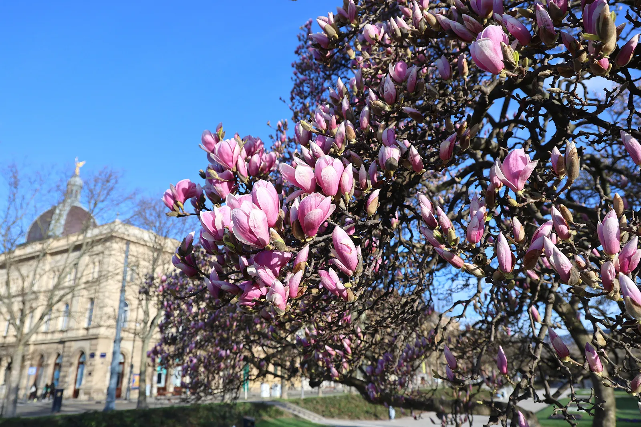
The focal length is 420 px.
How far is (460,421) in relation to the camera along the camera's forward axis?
13.0 ft

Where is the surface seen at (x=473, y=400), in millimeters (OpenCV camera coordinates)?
(1514, 1857, 4121)

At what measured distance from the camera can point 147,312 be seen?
21.0 metres

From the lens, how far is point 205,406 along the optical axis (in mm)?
16031

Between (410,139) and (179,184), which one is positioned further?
(410,139)

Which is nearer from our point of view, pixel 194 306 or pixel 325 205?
pixel 325 205

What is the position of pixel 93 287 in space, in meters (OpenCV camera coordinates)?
(-12.83, 4.16, 23.47)

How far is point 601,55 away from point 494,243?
108 cm

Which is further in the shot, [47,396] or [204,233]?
[47,396]

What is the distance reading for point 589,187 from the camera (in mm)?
5785

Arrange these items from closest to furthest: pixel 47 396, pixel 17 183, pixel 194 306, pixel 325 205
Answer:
pixel 325 205
pixel 194 306
pixel 17 183
pixel 47 396

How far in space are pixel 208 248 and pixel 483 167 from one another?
8.59 ft

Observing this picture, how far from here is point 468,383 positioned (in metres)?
3.63

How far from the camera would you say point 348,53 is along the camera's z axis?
369 centimetres

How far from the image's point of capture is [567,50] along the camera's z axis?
209 centimetres

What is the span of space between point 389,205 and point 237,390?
557cm

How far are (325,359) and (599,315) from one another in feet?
12.1

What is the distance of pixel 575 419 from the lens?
2.86 metres

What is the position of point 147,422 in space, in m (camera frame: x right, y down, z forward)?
(-5.60, 6.76, 13.44)

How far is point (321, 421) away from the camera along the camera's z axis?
21797 millimetres

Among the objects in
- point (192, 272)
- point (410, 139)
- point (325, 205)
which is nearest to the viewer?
point (325, 205)

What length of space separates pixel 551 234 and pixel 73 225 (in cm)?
3965

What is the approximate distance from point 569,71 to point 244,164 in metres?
1.95
